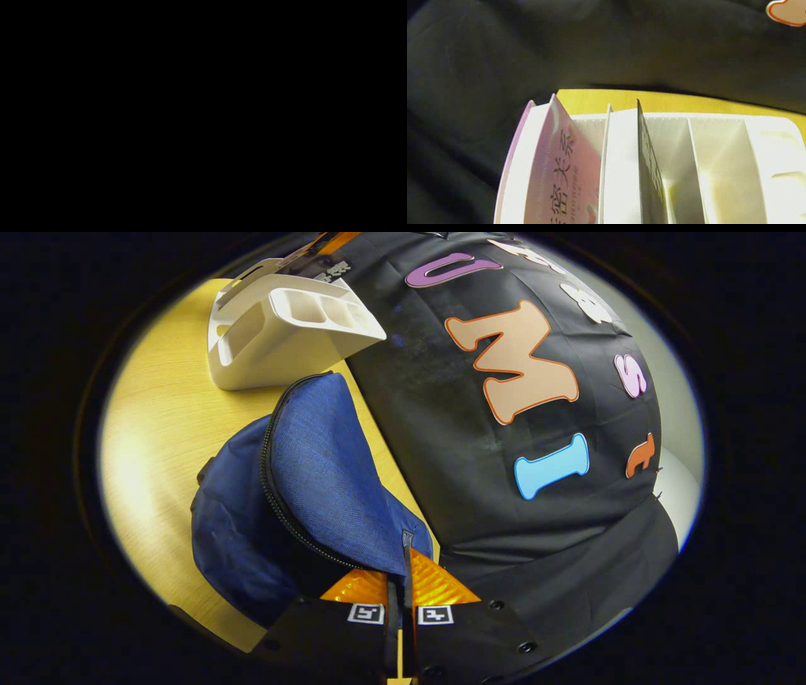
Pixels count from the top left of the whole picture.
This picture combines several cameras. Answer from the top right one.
Which of the white book at (629,200) and the white bookshelf at (758,181) is at the greater distance from the camera?
the white bookshelf
Along the viewing direction, how far away is the spot at (641,68), in cm?
45.3 cm
Camera-to-spot at (739,118) range, in cm?
22.7 cm
Q: distance between the white bookshelf at (758,181) and the white book at (629,200), in cm?
17.6 cm
